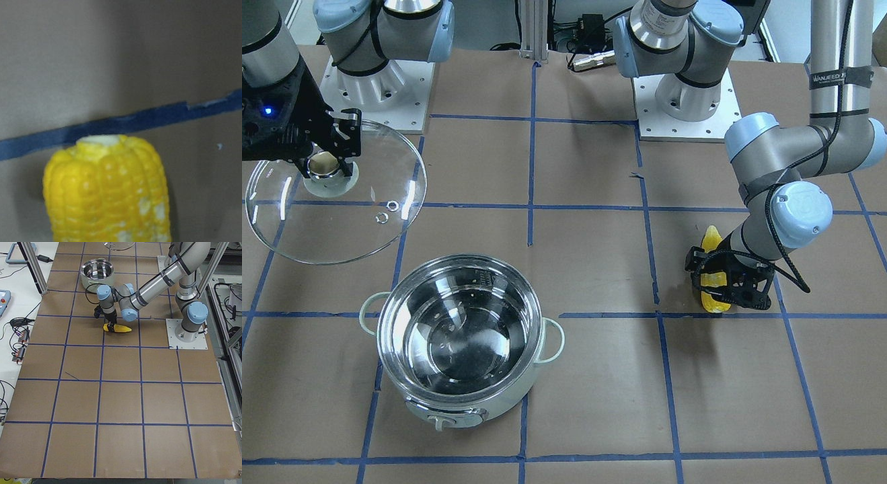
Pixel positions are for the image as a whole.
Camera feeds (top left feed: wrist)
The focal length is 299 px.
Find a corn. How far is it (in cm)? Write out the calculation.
Position in the image: (109, 216)
Edges: (51, 226), (169, 218)
Size in the image = √((169 − 51)² + (226 − 218)²) = 118 px
Actual size ≈ 5.0 cm
Distance = focal length × actual size / size in the image = 299 × 5.0 / 118 = 12.7 cm
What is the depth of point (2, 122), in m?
0.15
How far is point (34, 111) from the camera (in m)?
0.15
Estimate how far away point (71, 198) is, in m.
0.12
